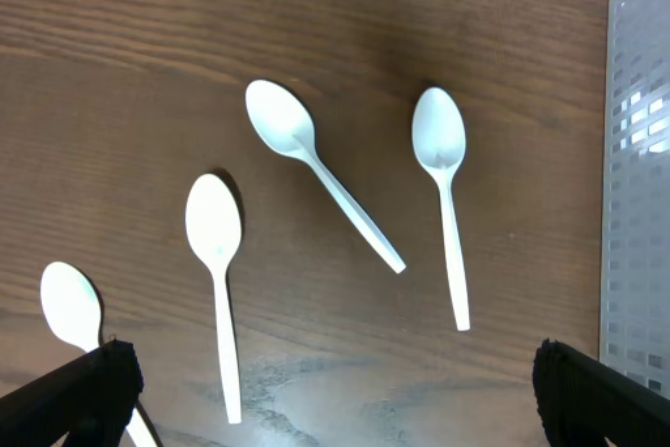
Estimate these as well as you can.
Determine the axial distance between the fingertips and the white utensil handle at (363, 225). (in centimeters) -> ~19.5 centimeters.
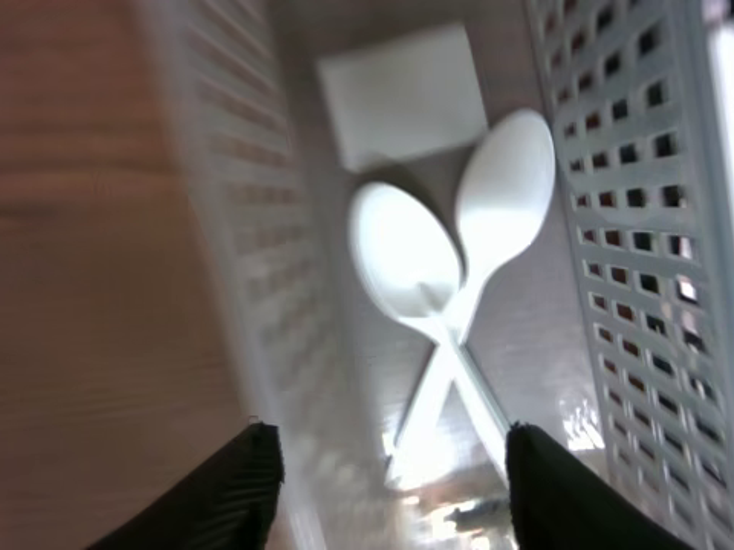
Determine the axial distance between the fingertips and the spoon at (405, 257). (in centimeters) -> ~11.8 centimeters.
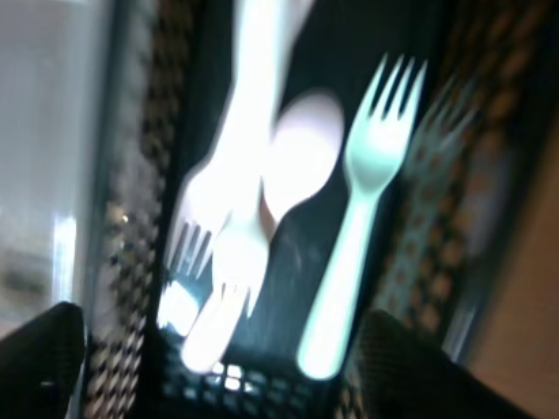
Determine the axial distance between the fingertips and the white utensil handle at (324, 338). (in centimeters) -> ~9.9 centimeters.
